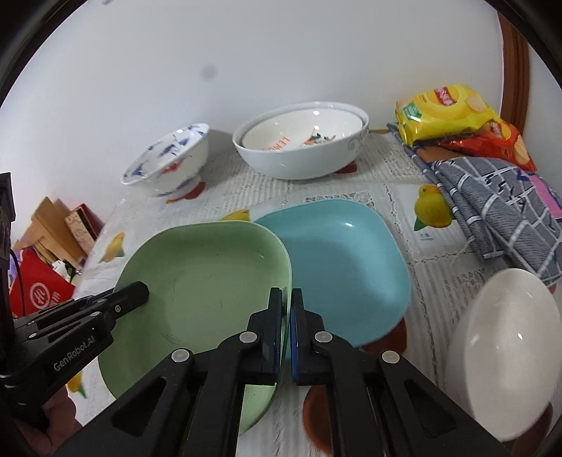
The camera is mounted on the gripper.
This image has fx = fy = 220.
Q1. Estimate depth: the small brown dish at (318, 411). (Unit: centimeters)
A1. 10.3 cm

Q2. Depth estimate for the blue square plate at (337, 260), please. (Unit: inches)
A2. 7.5 in

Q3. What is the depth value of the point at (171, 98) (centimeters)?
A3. 31.6 cm

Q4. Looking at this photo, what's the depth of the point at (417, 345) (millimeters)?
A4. 132 mm

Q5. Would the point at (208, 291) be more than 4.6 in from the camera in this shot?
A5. Yes

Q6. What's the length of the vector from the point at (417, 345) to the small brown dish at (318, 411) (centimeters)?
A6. 9.1 cm

